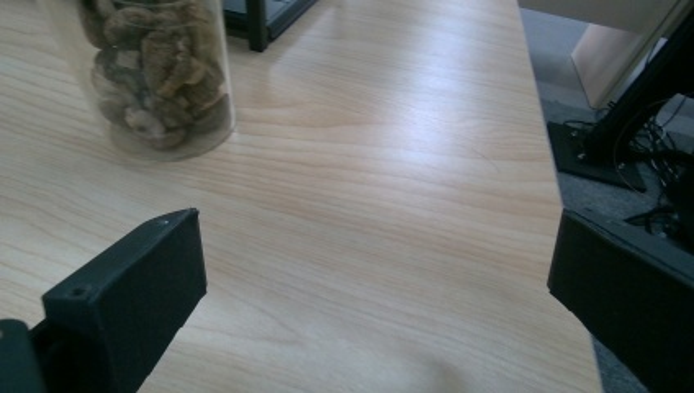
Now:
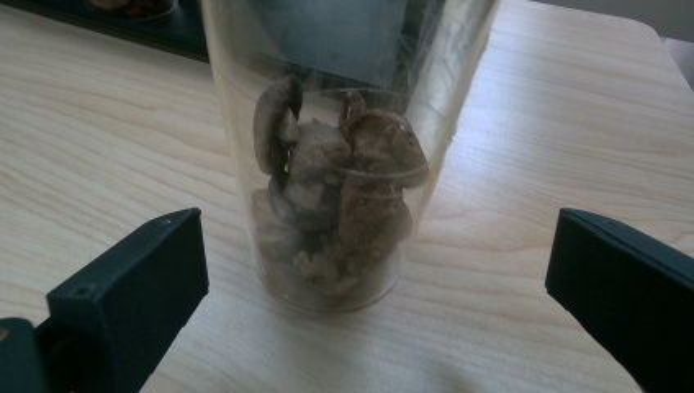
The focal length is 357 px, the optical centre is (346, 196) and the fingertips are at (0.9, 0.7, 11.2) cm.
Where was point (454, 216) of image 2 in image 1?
[284, 106]
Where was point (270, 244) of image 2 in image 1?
[107, 106]
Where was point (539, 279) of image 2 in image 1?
[339, 142]
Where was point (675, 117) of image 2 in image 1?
[500, 48]
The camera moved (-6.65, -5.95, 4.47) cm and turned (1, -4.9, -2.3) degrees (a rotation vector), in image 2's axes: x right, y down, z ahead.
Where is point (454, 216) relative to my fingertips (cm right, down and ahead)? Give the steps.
In image 1: (284, 106)
Lens distortion: small
With the camera's turn undone = (284, 106) rotated by (-1, 4.9, 2.3) degrees = (319, 112)
Disparity in x = 319 - 454 = -135 px
Pixels from centre = 319 - 346 = -27 px
Depth = (focal length * move right - pixels from centre * move ahead) / disparity = (357 * (-6.65) - (-27) * 4.47) / (-135) = (-2374.05 - (-120.69)) / (-135) = -2253.36 / (-135) = 16.7 cm
Right of the camera = (x - centre x) * depth / focal length = (454 - 346) * 16.7 / 357 = 5.1 cm
Down from the camera = (y - centre y) * depth / focal length = (216 - 196) * 16.7 / 357 = 0.9 cm
From the fingertips = (right, down, depth) - fingertips = (5.1, 0.9, 16.7) - (0.9, 0.7, 11.2) = (4.2, 0.2, 5.5) cm
Is that point where the fingertips would close? no
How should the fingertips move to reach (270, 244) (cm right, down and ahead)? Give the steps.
In image 1: (107, 106)
Lens distortion: small
With the camera's turn undone = (107, 106) rotated by (-1, 4.9, 2.3) degrees = (153, 109)
Disparity in y = 109 - 244 = -135 px
Pixels from centre = 109 - 196 = -87 px
Depth = (focal length * move down - pixels from centre * move ahead) / disparity = (357 * (-5.95) - (-87) * 4.47) / (-135) = (-2124.15 - (-388.89)) / (-135) = -1735.26 / (-135) = 12.9 cm
Right of the camera = (x - centre x) * depth / focal length = (270 - 346) * 12.9 / 357 = -2.7 cm
Down from the camera = (y - centre y) * depth / focal length = (244 - 196) * 12.9 / 357 = 1.7 cm
From the fingertips = (right, down, depth) - fingertips = (-2.7, 1.7, 12.9) - (0.9, 0.7, 11.2) = (-3.6, 1.0, 1.7) cm
Is that point where the fingertips would close? maybe
